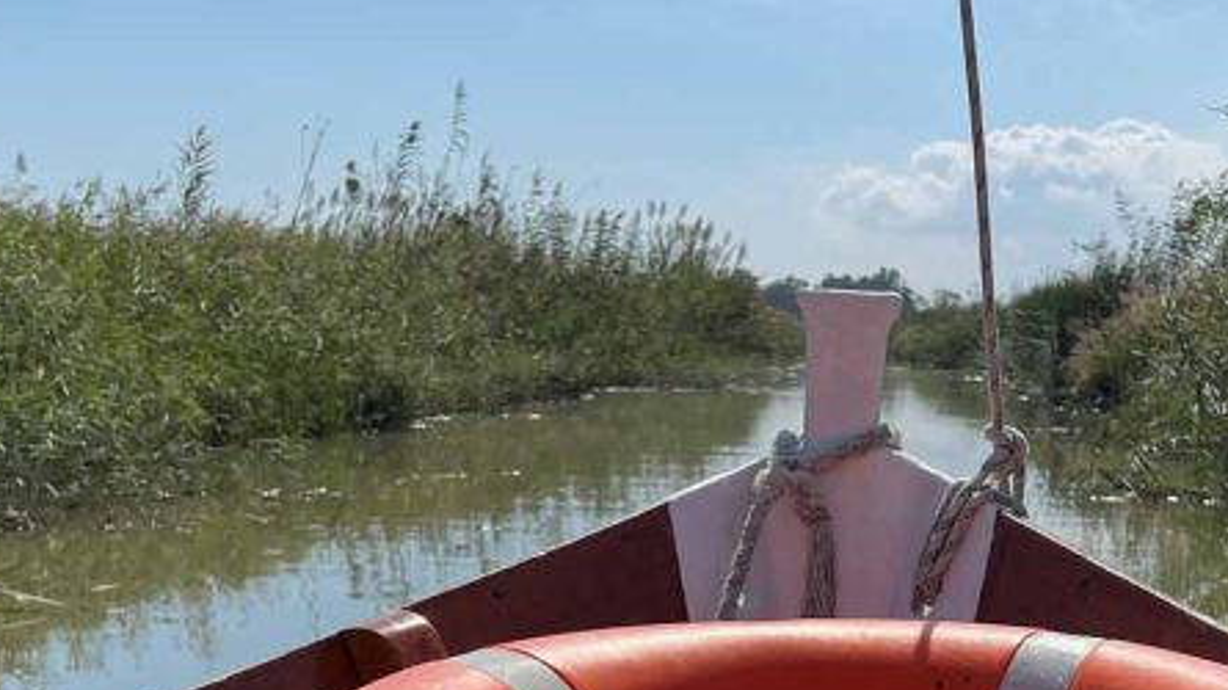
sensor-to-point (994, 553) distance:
2.4 m
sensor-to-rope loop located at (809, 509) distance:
2.4 m
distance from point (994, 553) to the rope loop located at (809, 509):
0.2 m
